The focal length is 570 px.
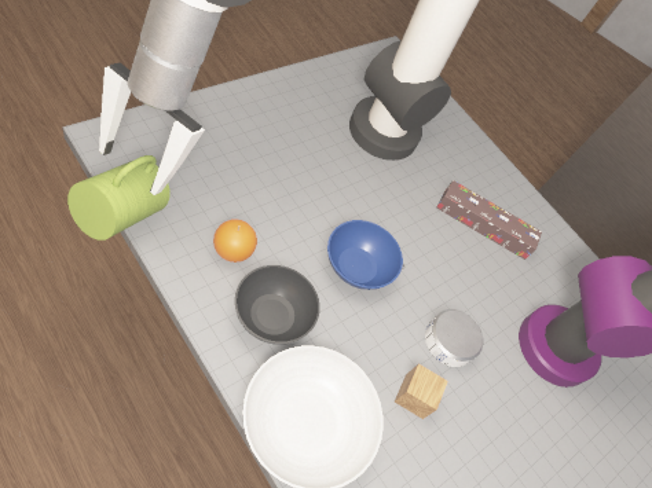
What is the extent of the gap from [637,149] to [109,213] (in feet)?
5.038

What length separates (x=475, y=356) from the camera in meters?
0.857

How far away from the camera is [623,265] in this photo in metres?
0.797

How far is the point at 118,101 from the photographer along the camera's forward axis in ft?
2.344

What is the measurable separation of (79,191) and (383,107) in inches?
20.91

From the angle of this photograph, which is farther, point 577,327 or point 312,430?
point 577,327

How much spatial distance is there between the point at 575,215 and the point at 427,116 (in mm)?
1136

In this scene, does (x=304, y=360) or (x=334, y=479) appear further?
(x=304, y=360)

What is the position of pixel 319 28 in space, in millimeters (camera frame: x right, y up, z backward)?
(-26, 898, -2380)

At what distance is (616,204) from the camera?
179.2 cm

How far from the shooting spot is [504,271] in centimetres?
100.3

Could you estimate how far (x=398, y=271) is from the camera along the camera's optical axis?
0.890 m

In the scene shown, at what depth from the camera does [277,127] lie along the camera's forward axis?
1.038 m

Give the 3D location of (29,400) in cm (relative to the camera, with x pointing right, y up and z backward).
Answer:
(-70.4, -37.3, -134.9)

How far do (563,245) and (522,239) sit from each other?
0.419 ft

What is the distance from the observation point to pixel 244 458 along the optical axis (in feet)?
4.631
